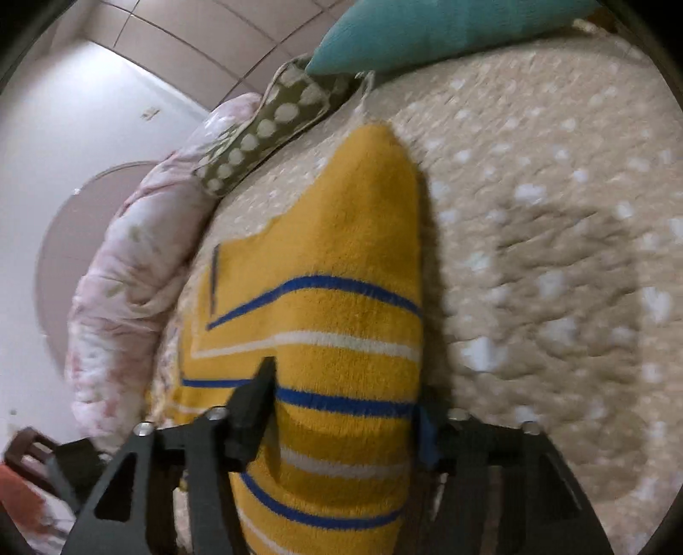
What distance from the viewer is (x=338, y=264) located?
0.099m

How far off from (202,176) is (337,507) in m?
0.616

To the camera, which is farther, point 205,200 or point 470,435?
point 205,200

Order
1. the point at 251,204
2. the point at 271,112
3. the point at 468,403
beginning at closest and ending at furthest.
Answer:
the point at 468,403 → the point at 271,112 → the point at 251,204

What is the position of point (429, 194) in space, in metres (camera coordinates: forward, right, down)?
(0.169, 0.065, -0.071)

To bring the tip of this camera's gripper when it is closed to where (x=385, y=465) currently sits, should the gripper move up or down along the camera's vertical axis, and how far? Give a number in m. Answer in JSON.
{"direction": "down", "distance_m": 0.020}

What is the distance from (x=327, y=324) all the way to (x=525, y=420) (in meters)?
0.097

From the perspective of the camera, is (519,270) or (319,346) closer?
(319,346)

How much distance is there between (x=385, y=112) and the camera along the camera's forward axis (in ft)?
0.838

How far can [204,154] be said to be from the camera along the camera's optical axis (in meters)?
0.485

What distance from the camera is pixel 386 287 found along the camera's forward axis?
0.099 metres

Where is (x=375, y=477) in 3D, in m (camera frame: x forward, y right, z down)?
(0.070, 0.012, 0.060)

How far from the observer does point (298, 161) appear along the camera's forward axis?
356 mm

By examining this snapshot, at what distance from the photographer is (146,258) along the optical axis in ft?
1.499

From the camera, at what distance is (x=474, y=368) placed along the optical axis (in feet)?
0.358

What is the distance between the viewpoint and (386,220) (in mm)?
115

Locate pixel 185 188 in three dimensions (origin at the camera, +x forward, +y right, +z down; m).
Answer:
(0.514, -0.360, -0.251)

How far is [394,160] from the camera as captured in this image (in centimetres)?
14.0

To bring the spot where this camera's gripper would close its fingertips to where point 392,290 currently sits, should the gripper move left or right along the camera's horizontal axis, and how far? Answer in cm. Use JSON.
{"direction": "right", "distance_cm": 2.0}

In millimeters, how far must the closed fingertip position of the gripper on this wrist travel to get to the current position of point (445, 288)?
71

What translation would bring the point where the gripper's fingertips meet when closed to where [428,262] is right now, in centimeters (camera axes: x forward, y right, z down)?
(2.1, 5.4, -5.6)

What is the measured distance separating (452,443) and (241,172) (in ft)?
1.815

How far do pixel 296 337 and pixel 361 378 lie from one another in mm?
27

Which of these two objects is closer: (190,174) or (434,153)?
(434,153)

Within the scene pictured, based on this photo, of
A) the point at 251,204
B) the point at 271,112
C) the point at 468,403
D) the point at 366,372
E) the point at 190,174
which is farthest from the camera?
the point at 190,174

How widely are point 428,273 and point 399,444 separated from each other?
0.100 metres

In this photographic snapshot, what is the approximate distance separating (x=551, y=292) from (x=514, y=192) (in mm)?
69
